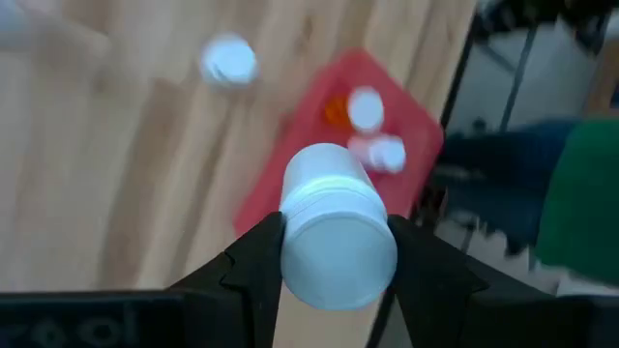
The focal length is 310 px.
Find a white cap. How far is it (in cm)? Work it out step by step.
Location: (366, 109)
Edges: (366, 86), (366, 132)
Apparent size = 132 - 86 = 46 px
Real size ≈ 5.2 cm
Depth = focal length · real size / apparent size = 310 · 5.2 / 46 = 35.0 cm
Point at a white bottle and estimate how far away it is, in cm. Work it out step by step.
Location: (379, 151)
Edges: (377, 136), (377, 170)
Apparent size = 170 - 136 = 34 px
Real size ≈ 4.1 cm
Depth = focal length · real size / apparent size = 310 · 4.1 / 34 = 37.4 cm
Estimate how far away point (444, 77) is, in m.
0.50
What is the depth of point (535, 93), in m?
2.11
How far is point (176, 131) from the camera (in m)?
0.32
